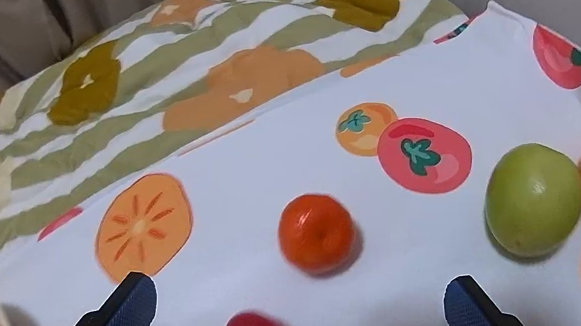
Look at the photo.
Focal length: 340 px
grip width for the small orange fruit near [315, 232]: 3.7 cm.
